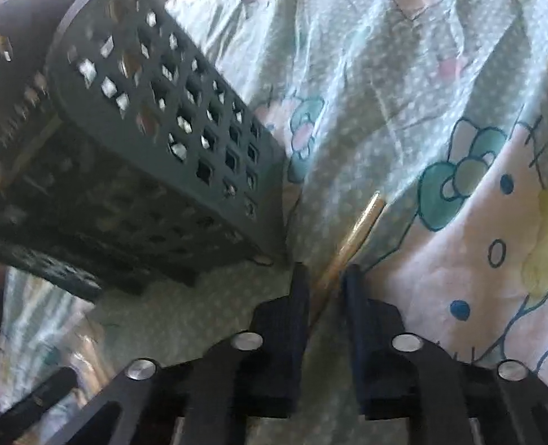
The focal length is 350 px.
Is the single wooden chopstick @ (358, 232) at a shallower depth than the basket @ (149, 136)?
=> no
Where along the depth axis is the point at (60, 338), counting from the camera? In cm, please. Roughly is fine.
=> about 23 cm
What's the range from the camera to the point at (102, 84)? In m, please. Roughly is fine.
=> about 0.08 m
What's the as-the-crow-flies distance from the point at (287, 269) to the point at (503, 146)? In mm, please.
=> about 101 mm
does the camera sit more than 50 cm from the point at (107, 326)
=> no
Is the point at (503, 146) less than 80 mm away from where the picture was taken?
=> no
